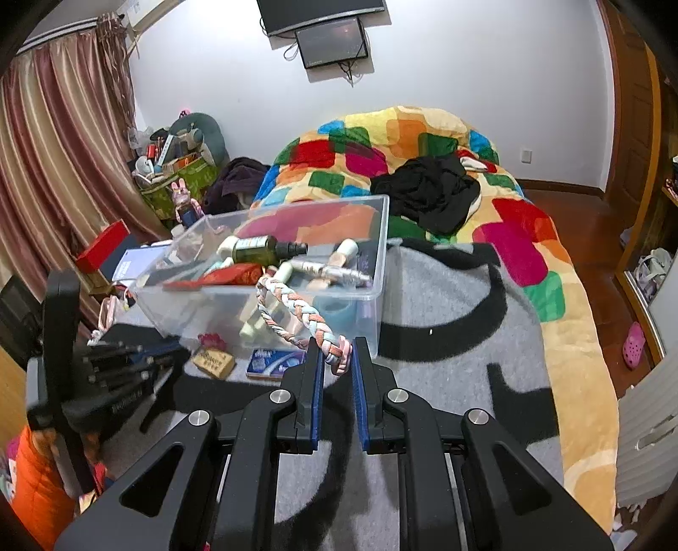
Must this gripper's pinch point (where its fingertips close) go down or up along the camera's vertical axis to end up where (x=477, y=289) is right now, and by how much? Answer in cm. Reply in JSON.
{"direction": "up", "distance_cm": 2.8}

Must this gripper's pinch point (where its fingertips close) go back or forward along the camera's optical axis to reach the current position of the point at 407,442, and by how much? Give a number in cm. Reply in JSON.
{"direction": "back", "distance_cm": 7.1}

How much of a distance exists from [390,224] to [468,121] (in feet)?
4.723

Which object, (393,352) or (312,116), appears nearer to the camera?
(393,352)

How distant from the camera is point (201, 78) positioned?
1.291 m

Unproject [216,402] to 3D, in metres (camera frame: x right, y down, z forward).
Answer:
(-0.097, 0.101, 0.186)

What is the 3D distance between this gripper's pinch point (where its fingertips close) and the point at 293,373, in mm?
40

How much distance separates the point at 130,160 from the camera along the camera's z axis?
1.466 meters

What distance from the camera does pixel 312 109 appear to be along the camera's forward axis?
1460 millimetres

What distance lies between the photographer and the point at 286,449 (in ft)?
0.215

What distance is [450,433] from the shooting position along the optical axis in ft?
0.207

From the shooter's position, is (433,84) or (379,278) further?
(433,84)

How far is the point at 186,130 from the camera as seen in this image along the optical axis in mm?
1476

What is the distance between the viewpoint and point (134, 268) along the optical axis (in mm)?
776

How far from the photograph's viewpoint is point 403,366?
0.623ft

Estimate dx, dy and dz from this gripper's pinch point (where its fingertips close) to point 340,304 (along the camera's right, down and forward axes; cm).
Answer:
(0.3, -2.2, 3.7)

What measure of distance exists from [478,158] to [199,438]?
39.06 inches

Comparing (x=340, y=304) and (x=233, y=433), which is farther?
(x=340, y=304)

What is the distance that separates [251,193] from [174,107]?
1.465 meters

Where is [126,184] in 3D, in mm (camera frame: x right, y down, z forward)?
(-1524, -716, 1387)

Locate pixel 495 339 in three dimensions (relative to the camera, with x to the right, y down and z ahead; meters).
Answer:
(0.136, 0.049, 0.185)

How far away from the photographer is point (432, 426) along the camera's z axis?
6.2cm

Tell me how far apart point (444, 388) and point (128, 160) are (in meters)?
2.384

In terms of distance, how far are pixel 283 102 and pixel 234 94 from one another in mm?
378

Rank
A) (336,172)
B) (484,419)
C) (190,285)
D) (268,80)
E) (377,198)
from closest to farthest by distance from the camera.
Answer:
(484,419) < (190,285) < (377,198) < (336,172) < (268,80)

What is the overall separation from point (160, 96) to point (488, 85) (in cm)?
240.3

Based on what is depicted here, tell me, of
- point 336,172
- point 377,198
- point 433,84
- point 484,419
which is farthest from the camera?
point 433,84
